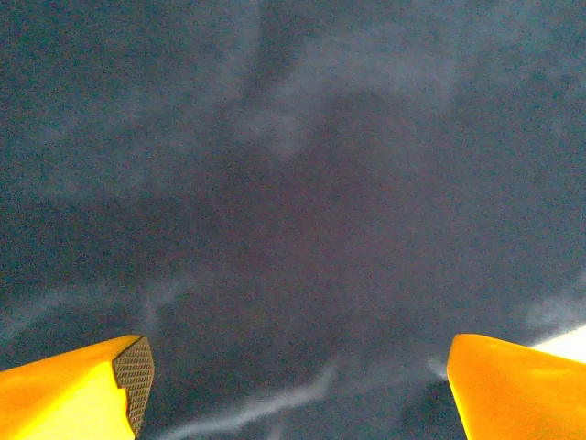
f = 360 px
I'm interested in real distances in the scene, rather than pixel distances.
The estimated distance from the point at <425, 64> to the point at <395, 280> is 10.7 cm.
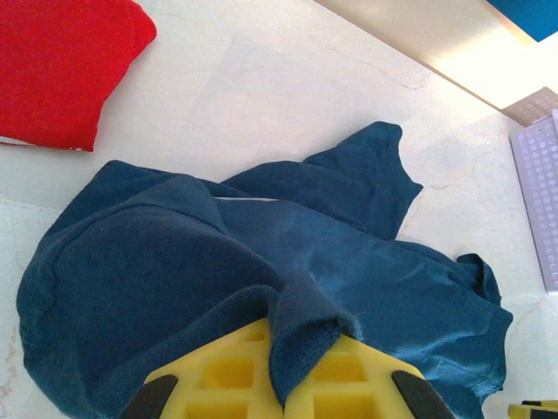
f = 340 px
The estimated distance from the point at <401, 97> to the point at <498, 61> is 20.1 cm.
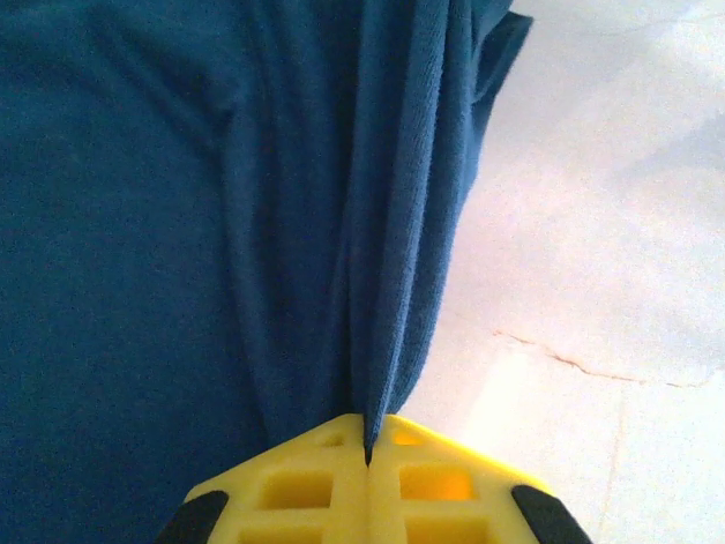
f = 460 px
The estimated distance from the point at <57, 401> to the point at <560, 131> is 18.8 cm.
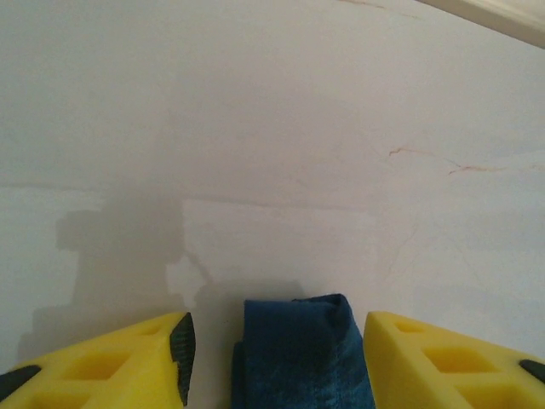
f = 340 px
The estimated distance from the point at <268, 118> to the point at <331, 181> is 3.0 cm.
